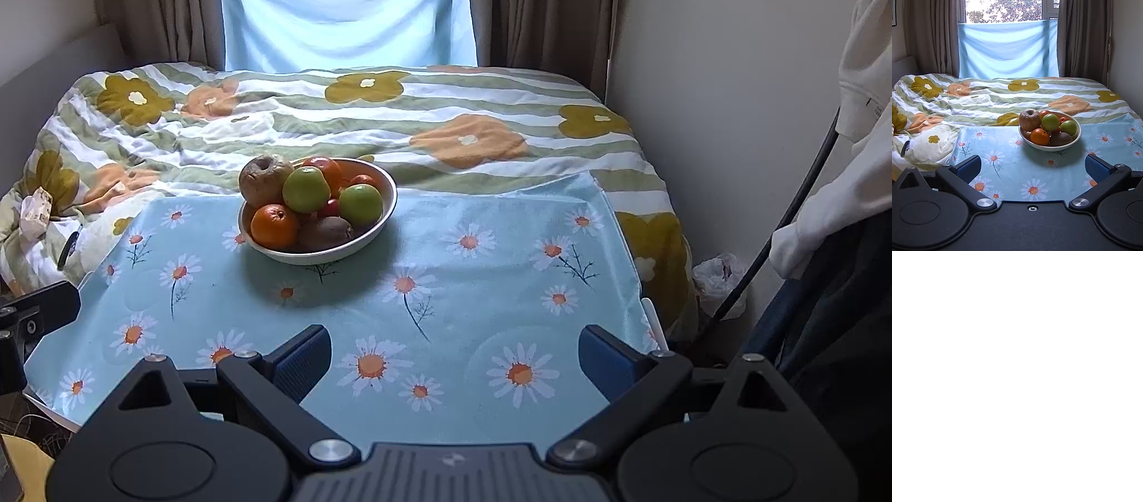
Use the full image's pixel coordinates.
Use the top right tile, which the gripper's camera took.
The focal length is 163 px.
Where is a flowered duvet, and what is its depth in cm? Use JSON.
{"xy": [983, 101], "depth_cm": 113.4}
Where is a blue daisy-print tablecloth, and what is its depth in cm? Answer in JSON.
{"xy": [1013, 160], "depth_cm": 44.1}
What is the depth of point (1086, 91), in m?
1.277
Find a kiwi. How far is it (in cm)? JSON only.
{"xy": [1060, 138], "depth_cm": 46.0}
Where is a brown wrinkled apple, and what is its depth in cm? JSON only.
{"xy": [1030, 118], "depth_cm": 47.4}
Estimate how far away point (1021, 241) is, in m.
0.042
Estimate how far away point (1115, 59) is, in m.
1.374
